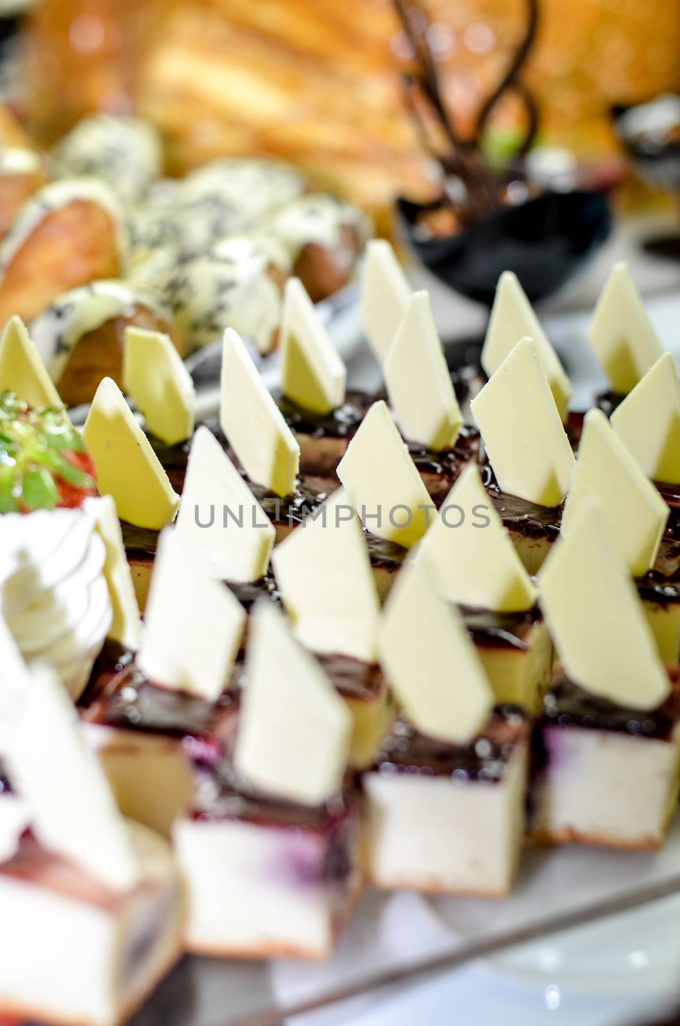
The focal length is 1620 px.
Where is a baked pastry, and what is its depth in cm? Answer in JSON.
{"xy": [274, 815], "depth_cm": 33.7}
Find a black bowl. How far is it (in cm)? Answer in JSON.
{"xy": [517, 243], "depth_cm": 58.3}
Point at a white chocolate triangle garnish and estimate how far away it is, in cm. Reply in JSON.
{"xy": [600, 615], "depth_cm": 36.0}
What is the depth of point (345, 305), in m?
0.639
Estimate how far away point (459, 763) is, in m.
0.351
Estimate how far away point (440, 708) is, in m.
0.354
